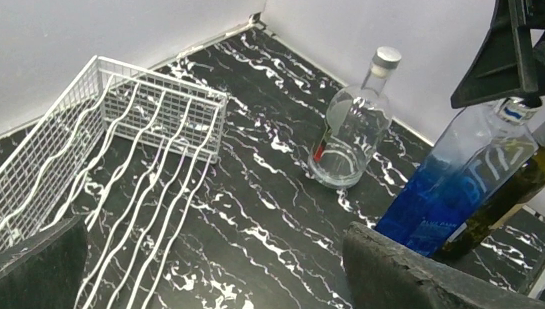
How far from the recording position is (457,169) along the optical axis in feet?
1.603

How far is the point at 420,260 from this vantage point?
11.0 cm

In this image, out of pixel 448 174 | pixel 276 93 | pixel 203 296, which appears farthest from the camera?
pixel 276 93

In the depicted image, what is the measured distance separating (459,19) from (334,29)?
253mm

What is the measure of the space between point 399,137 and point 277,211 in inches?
12.32

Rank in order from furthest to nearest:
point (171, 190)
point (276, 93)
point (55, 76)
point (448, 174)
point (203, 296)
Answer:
point (276, 93)
point (55, 76)
point (171, 190)
point (203, 296)
point (448, 174)

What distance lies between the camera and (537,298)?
0.666 meters

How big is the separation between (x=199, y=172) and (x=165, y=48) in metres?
0.316

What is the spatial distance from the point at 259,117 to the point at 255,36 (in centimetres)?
26.5

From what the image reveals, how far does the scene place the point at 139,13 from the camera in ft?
2.516

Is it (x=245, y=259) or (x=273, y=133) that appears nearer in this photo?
(x=245, y=259)

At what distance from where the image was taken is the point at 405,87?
891mm

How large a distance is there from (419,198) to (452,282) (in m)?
0.458

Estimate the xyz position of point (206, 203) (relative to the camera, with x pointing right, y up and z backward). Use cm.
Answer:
(-10.2, -7.5, -65.0)

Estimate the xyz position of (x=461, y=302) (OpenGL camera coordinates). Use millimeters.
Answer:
(35, -28, -83)

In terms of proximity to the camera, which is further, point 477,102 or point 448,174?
point 448,174

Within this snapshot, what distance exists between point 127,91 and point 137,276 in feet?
1.249

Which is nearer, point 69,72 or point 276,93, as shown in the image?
point 69,72

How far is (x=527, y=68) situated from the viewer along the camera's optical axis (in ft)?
1.259

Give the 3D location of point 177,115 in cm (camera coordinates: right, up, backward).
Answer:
(-17.2, 7.0, -76.8)

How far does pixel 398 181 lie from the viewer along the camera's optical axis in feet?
2.524

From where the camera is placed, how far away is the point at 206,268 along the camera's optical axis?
0.577m

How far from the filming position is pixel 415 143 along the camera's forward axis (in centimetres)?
84.5
